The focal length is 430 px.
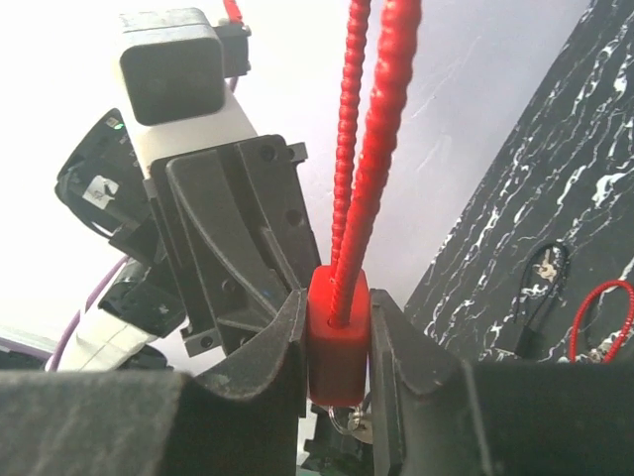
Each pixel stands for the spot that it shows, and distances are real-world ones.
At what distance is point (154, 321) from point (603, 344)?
379 mm

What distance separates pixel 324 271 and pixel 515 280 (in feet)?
1.452

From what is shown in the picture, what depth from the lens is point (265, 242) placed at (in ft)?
0.612

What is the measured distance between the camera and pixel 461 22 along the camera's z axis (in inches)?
25.98

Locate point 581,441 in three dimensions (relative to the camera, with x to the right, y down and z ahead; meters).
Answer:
(0.021, 0.016, 0.032)

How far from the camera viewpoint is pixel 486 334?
20.43 inches

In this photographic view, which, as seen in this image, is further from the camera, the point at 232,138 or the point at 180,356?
the point at 180,356

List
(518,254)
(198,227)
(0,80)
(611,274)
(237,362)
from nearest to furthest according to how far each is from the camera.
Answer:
(237,362) < (198,227) < (611,274) < (518,254) < (0,80)

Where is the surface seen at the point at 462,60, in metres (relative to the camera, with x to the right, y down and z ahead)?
(0.235, -0.287, 0.680)

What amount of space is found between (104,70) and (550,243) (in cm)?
67.1

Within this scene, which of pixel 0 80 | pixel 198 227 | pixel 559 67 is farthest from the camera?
pixel 0 80

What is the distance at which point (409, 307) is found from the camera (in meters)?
0.746

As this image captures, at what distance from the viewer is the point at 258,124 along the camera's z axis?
707mm

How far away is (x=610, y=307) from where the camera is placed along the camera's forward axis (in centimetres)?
36.8

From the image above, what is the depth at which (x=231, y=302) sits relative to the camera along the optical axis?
201 mm

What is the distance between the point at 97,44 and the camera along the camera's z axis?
2.159 feet

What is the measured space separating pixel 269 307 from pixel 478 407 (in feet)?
0.448

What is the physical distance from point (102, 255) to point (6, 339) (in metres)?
0.226

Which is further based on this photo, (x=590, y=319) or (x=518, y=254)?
(x=518, y=254)

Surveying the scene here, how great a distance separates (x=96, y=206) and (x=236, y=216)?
5.31 inches

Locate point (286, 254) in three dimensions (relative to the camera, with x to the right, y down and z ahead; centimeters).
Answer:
(-1.2, 0.7, 18.4)

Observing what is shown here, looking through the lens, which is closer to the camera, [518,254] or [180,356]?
[518,254]

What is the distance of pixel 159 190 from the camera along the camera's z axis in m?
0.193
